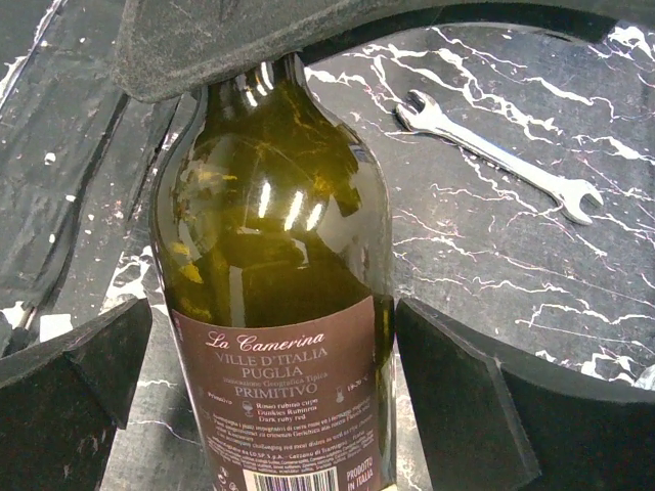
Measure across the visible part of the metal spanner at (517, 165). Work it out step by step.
True size ≈ 14.0 cm
Edge pixels: (418, 110), (580, 201)
Size in the image = √((580 - 418)² + (201 - 110)²) = 186 px
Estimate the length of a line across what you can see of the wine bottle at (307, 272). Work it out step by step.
True size ≈ 6.6 cm
Edge pixels: (161, 278), (390, 270)
Size in the image = √((390 - 161)² + (278 - 270)²) = 229 px
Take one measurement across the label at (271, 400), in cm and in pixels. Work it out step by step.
True size ≈ 5.7 cm
Edge pixels: (193, 407), (375, 393)
Size in the image = √((375 - 193)² + (407 - 393)²) = 183 px
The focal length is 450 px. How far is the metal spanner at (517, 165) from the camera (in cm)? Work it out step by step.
Distance = focal length × true size / size in the image = 450 × 14.0 / 186 = 33.9 cm
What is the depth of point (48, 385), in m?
0.084
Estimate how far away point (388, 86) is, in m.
0.333
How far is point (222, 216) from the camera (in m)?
0.111
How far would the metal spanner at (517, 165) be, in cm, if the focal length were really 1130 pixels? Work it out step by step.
Distance = focal length × true size / size in the image = 1130 × 14.0 / 186 = 85.1 cm
